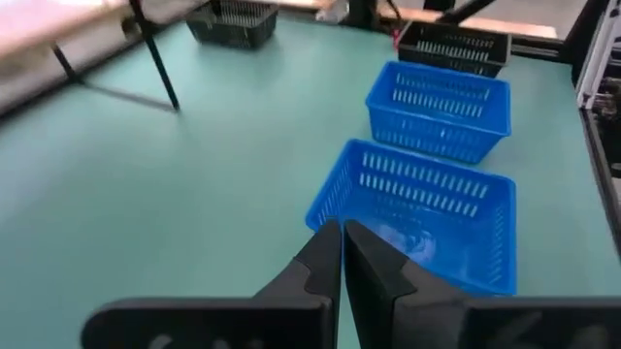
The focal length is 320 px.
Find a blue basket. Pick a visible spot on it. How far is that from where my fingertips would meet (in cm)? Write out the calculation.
Where the fingertips would meet: pixel (342, 232), depth ≈ 11.0 cm
Blue basket: pixel (434, 205), depth ≈ 31.1 cm
Ahead = object depth - fingertip depth = 31.1 - 11.0 = 20.1 cm
Right of the fingertips ≈ 11.0 cm
Down from the fingertips ≈ 0.8 cm
Straight-line distance = √(ahead² + right² + down²) = √(20.1² + 11.0² + 0.8²) = 22.9 cm
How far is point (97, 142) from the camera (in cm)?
40.1
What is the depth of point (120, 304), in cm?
3.4
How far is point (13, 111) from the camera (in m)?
0.448
